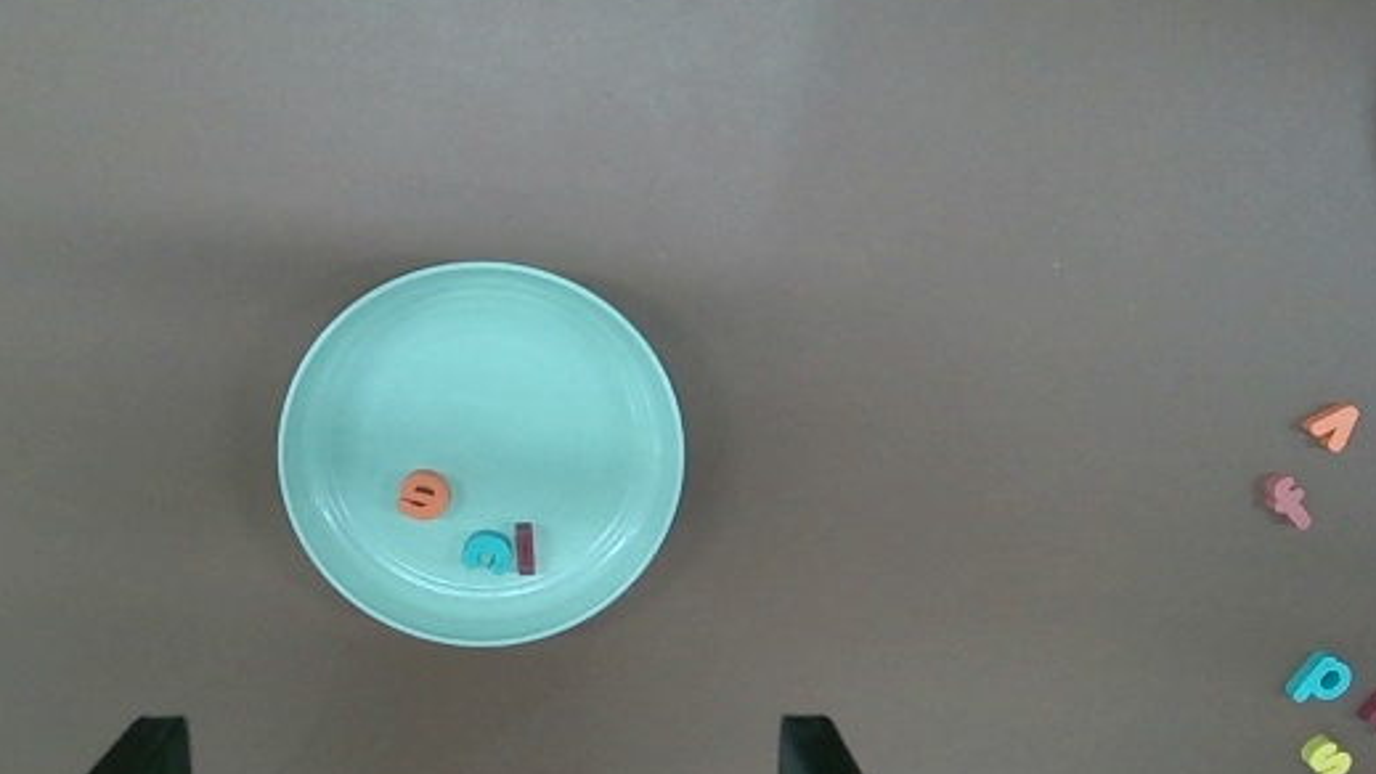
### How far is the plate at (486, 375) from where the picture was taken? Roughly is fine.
Approximately 0.51 m.

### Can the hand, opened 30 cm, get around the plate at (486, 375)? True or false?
true

